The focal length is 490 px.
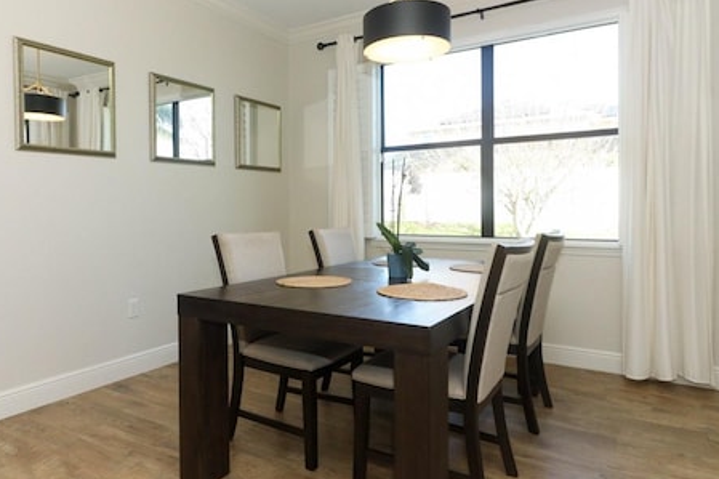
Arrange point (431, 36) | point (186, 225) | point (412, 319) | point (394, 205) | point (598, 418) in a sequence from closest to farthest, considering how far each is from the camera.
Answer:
point (412, 319)
point (431, 36)
point (598, 418)
point (186, 225)
point (394, 205)

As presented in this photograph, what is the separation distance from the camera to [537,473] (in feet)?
6.93

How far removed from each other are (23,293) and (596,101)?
3.82 metres

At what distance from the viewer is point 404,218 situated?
169 inches

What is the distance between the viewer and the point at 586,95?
11.6 ft

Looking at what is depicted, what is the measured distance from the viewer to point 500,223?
3.85 m

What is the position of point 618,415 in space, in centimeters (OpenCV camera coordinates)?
(132, 90, 273)

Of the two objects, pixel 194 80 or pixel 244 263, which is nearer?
pixel 244 263

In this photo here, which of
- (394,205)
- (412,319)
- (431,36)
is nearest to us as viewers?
(412,319)

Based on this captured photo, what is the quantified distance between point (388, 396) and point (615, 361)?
7.50ft

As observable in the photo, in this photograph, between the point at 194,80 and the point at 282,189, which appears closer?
the point at 194,80

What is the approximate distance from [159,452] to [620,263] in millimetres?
2992

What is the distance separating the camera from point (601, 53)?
349 cm

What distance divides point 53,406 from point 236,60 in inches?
112

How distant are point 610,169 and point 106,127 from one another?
132 inches

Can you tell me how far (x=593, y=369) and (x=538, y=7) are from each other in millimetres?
2536

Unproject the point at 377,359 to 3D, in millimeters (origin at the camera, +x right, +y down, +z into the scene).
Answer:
(60, 470, 1983)

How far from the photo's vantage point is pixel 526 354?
2.41 meters

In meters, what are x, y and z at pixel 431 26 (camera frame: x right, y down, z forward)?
(0.31, -0.95, 2.15)

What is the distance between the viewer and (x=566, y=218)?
12.0 ft

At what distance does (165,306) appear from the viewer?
3.42m

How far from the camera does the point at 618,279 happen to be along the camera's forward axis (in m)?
3.44

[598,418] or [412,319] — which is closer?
[412,319]
